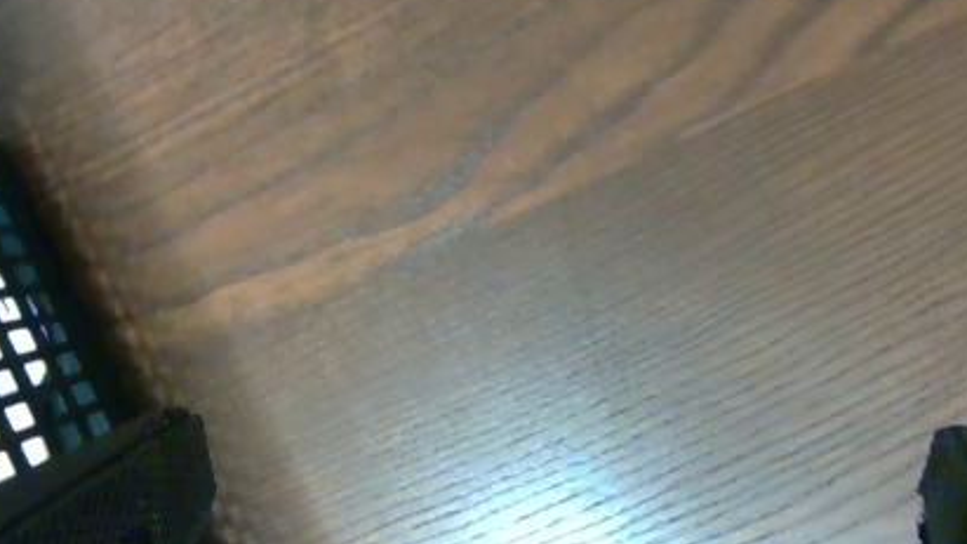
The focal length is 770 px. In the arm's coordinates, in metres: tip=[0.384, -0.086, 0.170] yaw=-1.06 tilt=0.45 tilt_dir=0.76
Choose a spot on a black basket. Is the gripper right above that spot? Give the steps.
Black basket: pixel (5, 373)
Where the gripper would land: (622, 300)
Gap right in the picture: about -0.196 m
Gap up in the picture: about -0.021 m
Picture right, in the arm's axes = (cos(yaw), sin(yaw)) = (cos(-1.06), sin(-1.06)) = (0.489, -0.872)
Picture up, in the arm's axes = (-sin(yaw), cos(yaw)) = (0.872, 0.489)
Move = gap right * picture right + gap up * picture up = -0.196 * (0.489, -0.872) + (-0.021) * (0.872, 0.489) = (-0.114, 0.161) m
Goal = tip + move = (0.384, -0.086) + (-0.114, 0.161) = (0.270, 0.075) m
Distance to move = sqrt((-0.114)^2 + 0.161^2) = 0.197 m
Lined up (within 0.02 m)? 0.197 >= 0.02, so no
